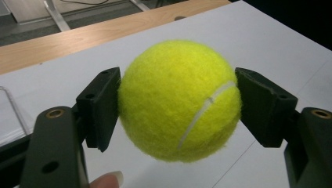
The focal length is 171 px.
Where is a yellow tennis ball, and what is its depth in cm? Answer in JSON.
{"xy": [178, 100], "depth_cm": 7.8}
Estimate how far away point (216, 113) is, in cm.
8.0
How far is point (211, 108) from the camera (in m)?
0.079
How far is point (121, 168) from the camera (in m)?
0.195
